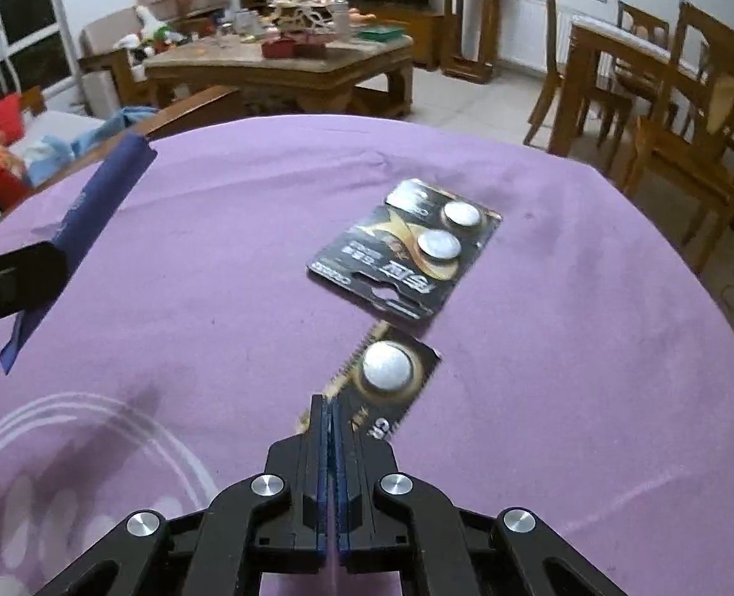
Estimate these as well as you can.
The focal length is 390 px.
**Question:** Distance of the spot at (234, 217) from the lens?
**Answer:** roughly 21.1 centimeters

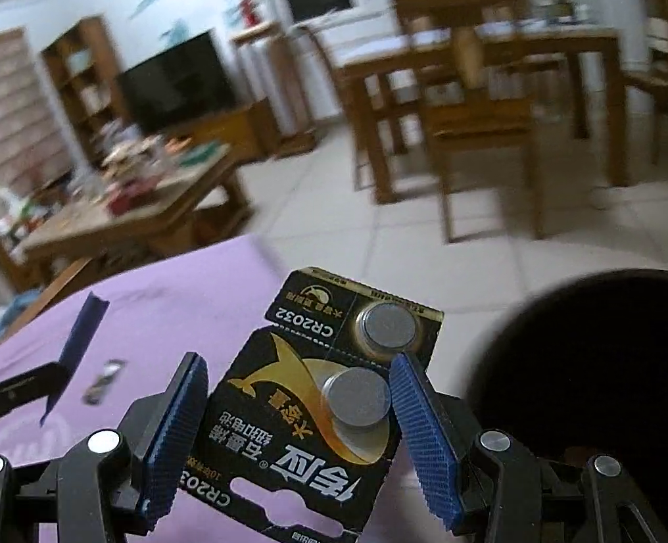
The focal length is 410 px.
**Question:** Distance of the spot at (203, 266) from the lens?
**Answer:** roughly 51.1 centimeters

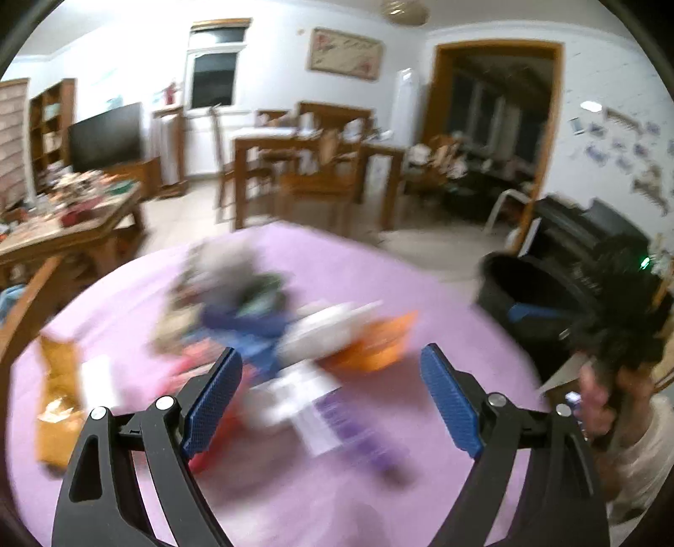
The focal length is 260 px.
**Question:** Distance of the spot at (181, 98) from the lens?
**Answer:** roughly 234.2 centimeters

